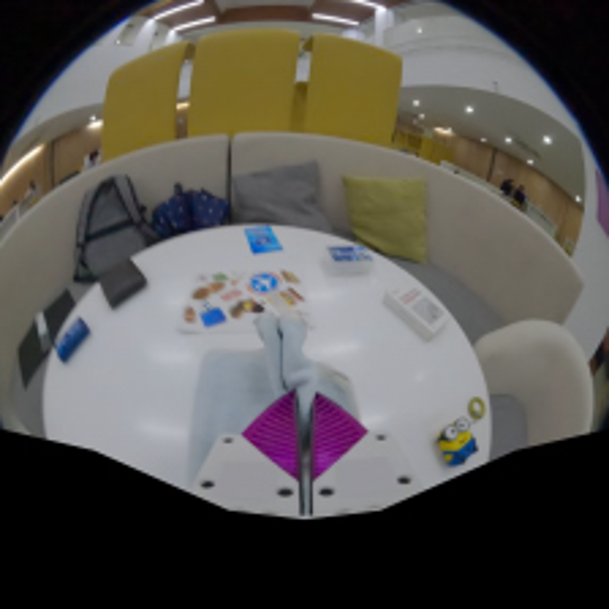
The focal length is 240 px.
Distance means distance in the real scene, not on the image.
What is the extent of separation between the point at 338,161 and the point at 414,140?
26.713 ft

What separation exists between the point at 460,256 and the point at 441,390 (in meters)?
0.944

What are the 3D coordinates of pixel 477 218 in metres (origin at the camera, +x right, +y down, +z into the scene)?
(0.806, -0.397, 0.838)

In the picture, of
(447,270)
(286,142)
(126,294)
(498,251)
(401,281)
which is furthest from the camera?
(447,270)

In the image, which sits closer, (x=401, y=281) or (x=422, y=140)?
(x=401, y=281)

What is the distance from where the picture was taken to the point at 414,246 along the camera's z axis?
1.032 metres

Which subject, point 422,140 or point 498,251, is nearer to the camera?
point 498,251

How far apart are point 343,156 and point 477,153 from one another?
335.05 inches

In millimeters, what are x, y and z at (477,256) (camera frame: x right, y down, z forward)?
(825, -224, 902)

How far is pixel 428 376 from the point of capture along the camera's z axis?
0.320 meters

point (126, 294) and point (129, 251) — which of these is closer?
point (126, 294)

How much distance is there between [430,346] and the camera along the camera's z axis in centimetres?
36.4

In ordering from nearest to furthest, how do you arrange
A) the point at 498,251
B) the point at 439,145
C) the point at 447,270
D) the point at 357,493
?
the point at 357,493, the point at 498,251, the point at 447,270, the point at 439,145

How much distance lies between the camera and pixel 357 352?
34.5 centimetres

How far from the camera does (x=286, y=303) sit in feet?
1.331

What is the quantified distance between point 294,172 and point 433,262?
822 millimetres

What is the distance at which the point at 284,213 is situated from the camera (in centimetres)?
98.1

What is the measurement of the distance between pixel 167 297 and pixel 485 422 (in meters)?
0.593

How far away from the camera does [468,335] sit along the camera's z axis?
73.8cm

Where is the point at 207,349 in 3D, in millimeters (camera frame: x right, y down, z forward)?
(-141, 66, 322)

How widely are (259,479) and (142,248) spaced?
1085 mm

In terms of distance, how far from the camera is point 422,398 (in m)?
0.293

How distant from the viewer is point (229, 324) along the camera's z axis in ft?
1.179
